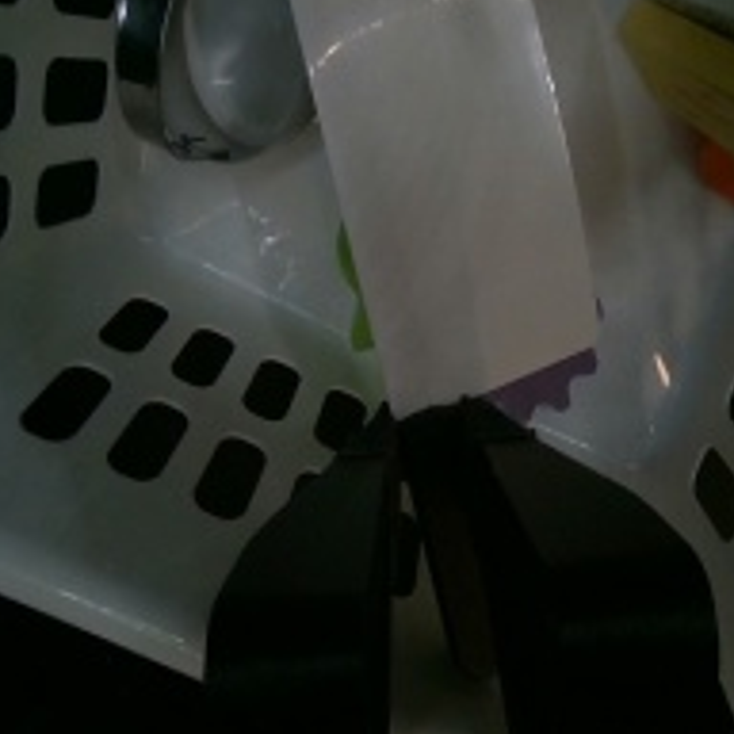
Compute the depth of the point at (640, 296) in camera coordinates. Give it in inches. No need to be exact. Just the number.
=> 9
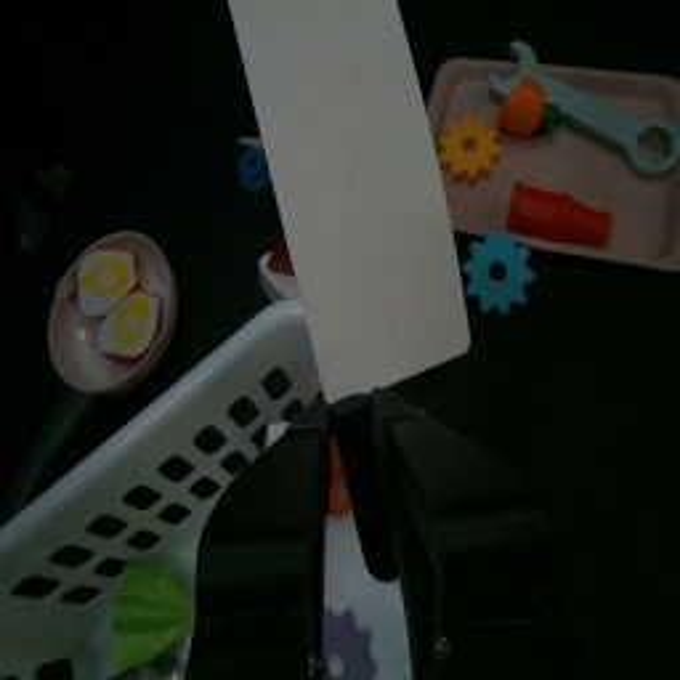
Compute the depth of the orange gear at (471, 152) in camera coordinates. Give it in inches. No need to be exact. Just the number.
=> 15
